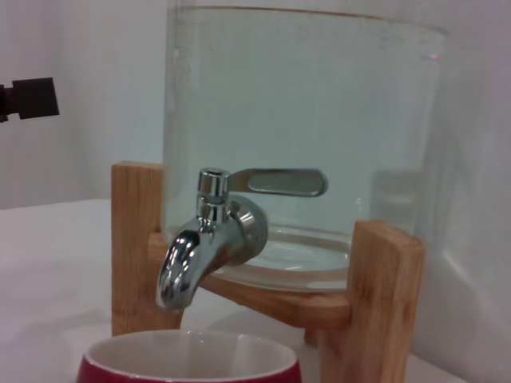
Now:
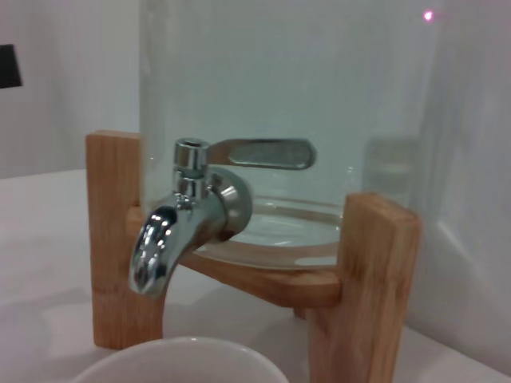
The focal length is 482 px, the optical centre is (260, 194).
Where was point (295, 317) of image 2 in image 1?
[306, 345]
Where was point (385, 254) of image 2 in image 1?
[392, 276]
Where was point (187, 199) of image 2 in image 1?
[209, 222]
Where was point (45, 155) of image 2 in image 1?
[63, 185]
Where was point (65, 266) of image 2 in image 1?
[83, 291]
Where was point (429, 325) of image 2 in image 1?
[437, 354]
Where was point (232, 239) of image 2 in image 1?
[248, 263]
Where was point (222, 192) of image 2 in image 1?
[240, 218]
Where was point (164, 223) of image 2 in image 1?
[189, 244]
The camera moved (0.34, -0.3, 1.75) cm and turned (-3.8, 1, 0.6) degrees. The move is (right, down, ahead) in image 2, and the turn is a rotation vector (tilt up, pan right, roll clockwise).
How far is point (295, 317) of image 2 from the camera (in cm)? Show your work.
Match in image 1: (306, 345)
Lens distortion: small
With the camera's turn undone = (306, 345) rotated by (3.8, -1, -0.6) degrees = (298, 310)
Disparity in y = 310 - 317 = -7 px, too small to triangulate
Depth ≈ 38.2 cm
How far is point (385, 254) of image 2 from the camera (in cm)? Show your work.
Match in image 1: (392, 276)
Lens distortion: small
With the camera's turn undone = (392, 276) rotated by (3.8, -1, -0.6) degrees = (383, 242)
Disparity in y = 242 - 254 = -12 px
Pixels from centre = 242 - 194 = 48 px
Depth = (focal length × move down - pixels from centre × move ahead) / disparity = (482 × (-0.3) - 48 × 1.75) / (-12) = (-144.6 - 84) / (-12) = -228.6 / (-12) = 19.1 cm
